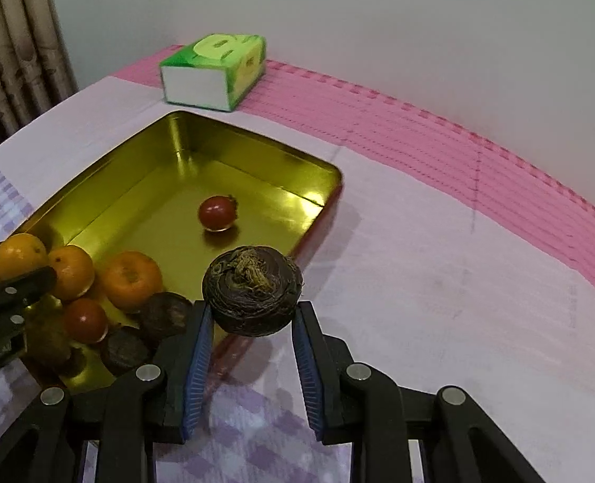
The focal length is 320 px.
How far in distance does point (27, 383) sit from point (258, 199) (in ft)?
0.793

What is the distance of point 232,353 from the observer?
16.8cm

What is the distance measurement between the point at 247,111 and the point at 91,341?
31.3cm

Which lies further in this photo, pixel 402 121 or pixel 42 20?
pixel 42 20

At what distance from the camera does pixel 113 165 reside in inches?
9.42

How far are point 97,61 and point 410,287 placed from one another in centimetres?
93.4

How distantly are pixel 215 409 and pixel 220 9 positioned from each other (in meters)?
0.566

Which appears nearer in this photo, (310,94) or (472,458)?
(472,458)

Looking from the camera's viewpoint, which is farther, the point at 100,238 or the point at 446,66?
the point at 446,66

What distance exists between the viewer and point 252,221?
26.1cm

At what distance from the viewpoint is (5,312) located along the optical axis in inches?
4.23

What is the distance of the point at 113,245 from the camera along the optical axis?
0.231 m

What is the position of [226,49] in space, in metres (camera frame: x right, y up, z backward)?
(-0.082, 0.240, -0.346)

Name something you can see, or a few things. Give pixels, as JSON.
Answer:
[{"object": "dark brown water chestnut", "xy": [253, 290]}]

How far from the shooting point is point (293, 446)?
0.162 m

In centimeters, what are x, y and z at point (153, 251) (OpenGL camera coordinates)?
(-11.1, -0.8, -23.4)

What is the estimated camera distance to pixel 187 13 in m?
0.464

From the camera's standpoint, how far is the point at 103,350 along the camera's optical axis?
16.0cm
